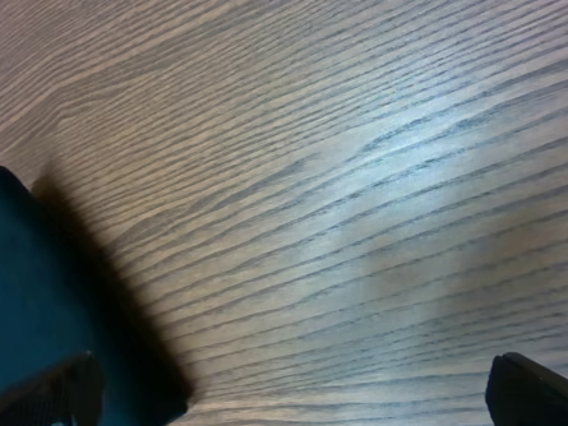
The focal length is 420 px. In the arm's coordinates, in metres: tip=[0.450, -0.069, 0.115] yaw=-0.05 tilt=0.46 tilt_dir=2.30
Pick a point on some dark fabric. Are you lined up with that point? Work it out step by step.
Dark fabric: at (1, 299)
Going straight down, the gripper lands at: (376, 266)
Gap right in the image: about -0.235 m
Gap up in the image: about -0.034 m
Image right, in the arm's axes = (cos(yaw), sin(yaw)) = (cos(-0.05), sin(-0.05)) = (0.999, -0.050)
Image up, in the arm's axes = (-sin(yaw), cos(yaw)) = (0.050, 0.999)
Move = gap right * image right + gap up * image up = -0.235 * (0.999, -0.050) + (-0.034) * (0.050, 0.999) = (-0.236, -0.022) m
Goal = tip + move = (0.450, -0.069) + (-0.236, -0.022) = (0.214, -0.091) m
Length of the move = sqrt((-0.236)^2 + (-0.022)^2) = 0.237 m
Lined up (within 0.02 m)? 0.237 >= 0.02, so no
